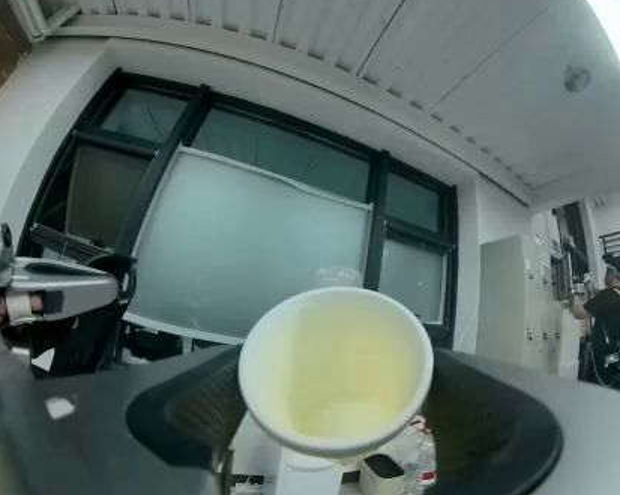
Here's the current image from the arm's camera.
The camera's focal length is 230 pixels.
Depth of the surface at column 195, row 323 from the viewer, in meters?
The camera is 1.38 m from the surface at column 195, row 323.
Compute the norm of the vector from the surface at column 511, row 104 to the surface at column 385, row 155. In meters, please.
~1.21 m
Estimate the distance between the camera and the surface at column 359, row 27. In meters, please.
Estimated at 1.13 m.
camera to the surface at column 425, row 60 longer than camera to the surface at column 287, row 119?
no
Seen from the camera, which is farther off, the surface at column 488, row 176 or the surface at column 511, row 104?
Looks like the surface at column 488, row 176.
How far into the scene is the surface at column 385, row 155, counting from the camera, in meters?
It's about 1.90 m away.
